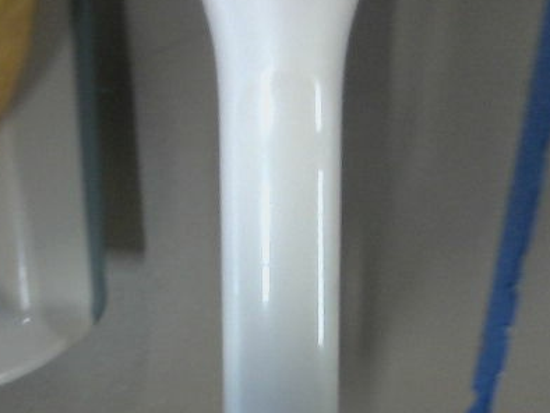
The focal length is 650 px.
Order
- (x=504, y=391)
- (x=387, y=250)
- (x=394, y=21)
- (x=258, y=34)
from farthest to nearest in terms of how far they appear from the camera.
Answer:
(x=504, y=391), (x=387, y=250), (x=394, y=21), (x=258, y=34)

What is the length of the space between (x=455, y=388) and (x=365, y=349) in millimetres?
39

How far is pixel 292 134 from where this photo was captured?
13.2 cm

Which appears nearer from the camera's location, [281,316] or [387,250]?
[281,316]

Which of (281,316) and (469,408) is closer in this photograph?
(281,316)

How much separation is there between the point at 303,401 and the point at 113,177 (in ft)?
0.345

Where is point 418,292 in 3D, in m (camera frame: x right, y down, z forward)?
(0.050, 0.030, 0.230)

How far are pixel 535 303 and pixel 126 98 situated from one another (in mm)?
159

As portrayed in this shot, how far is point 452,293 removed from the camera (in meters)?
0.232

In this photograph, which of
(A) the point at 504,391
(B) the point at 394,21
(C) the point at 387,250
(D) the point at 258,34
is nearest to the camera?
(D) the point at 258,34

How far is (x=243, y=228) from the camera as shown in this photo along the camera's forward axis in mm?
135

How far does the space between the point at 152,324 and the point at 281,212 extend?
109mm

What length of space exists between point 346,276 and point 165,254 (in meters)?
0.063

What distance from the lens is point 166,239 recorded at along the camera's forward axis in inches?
8.47

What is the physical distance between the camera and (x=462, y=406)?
245 mm

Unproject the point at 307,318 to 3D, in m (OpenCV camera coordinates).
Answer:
(0.007, 0.024, 0.136)

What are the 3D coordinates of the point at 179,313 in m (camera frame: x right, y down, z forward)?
(-0.034, 0.037, 0.223)

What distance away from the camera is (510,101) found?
21.4cm

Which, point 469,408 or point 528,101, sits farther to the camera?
point 469,408

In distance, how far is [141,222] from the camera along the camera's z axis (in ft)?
0.698

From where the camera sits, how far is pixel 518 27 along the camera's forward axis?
20.8 centimetres

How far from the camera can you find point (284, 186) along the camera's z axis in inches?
5.22

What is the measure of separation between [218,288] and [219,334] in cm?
1.8
